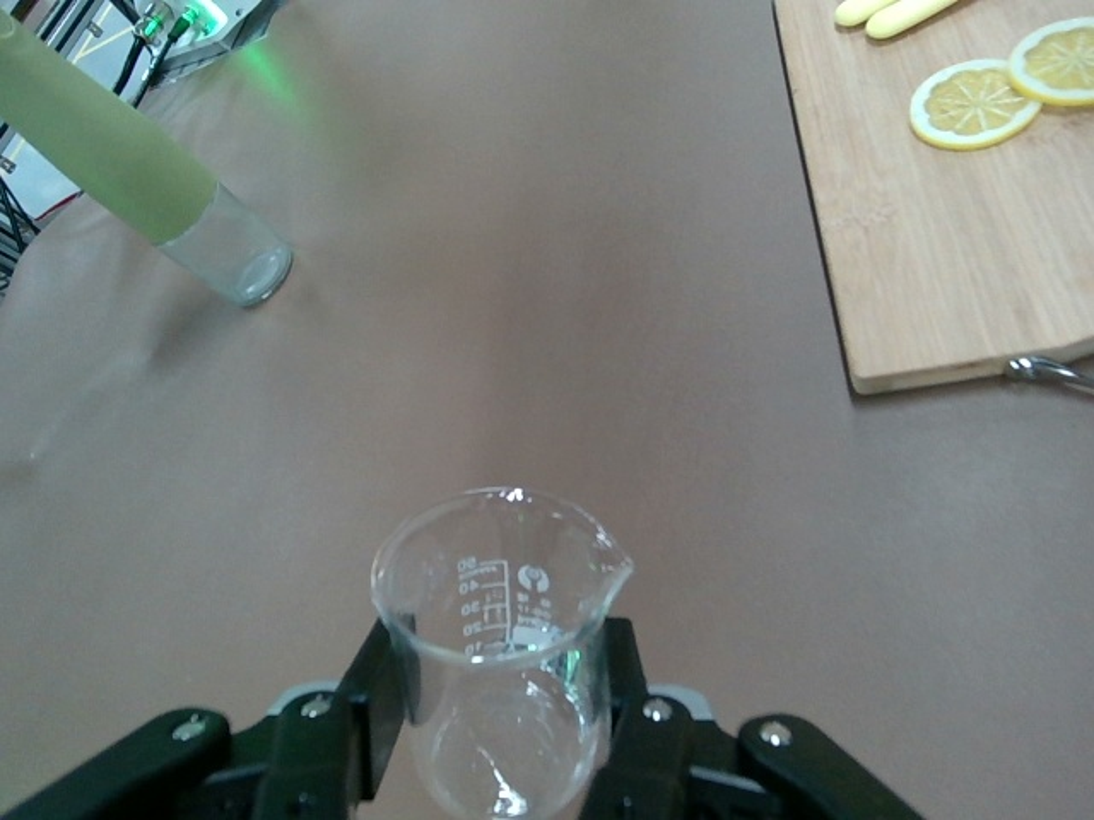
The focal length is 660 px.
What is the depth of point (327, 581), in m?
0.388
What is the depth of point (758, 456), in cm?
31.5
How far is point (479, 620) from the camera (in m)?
0.185
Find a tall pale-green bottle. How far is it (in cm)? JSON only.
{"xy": [129, 154], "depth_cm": 44.7}
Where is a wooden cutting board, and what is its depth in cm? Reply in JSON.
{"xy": [923, 258], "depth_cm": 30.8}
